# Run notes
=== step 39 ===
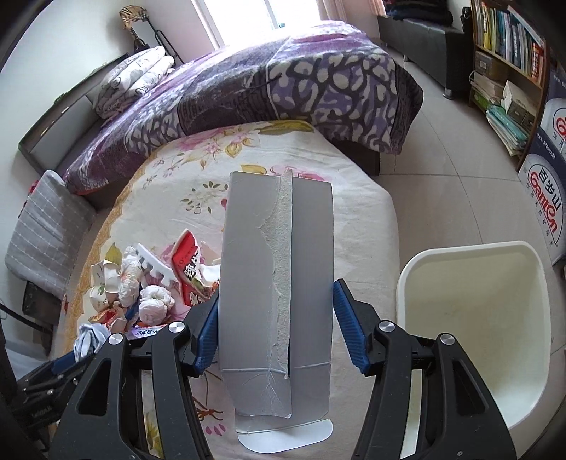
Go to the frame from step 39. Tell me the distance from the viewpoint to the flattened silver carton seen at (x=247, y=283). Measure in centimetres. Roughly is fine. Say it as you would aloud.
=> Ten centimetres
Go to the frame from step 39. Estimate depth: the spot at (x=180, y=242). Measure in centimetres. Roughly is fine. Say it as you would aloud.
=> Twenty-one centimetres
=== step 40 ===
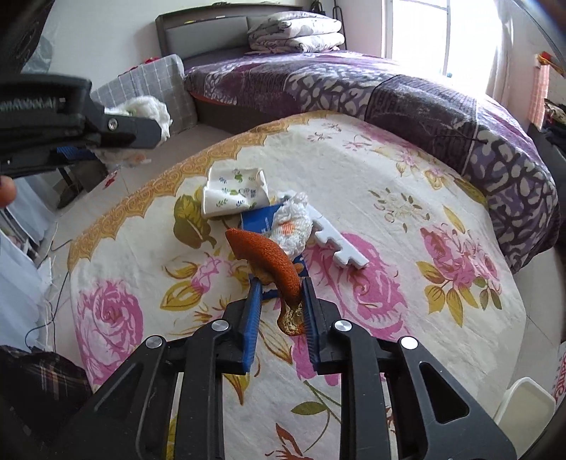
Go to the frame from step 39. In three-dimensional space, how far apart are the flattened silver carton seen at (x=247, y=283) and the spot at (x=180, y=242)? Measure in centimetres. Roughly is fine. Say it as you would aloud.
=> Fourteen centimetres
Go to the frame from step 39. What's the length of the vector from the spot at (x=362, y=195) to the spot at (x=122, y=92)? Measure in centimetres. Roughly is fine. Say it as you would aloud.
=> One hundred eighty-two centimetres
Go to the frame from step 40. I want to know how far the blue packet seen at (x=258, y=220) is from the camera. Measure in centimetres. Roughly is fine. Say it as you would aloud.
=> Twenty-four centimetres
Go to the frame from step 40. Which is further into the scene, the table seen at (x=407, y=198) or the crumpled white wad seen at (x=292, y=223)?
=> The table
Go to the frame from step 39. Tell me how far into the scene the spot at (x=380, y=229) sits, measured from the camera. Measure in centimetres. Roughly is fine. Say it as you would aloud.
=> Twenty-two centimetres
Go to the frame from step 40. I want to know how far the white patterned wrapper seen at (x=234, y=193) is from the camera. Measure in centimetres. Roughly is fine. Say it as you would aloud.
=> Twenty-six centimetres
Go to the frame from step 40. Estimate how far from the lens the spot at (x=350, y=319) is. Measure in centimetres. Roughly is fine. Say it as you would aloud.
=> Eighteen centimetres
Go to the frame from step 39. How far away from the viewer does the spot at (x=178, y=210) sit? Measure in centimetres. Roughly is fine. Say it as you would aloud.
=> Thirty-three centimetres
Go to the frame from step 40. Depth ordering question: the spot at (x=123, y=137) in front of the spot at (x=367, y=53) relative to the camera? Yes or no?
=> Yes
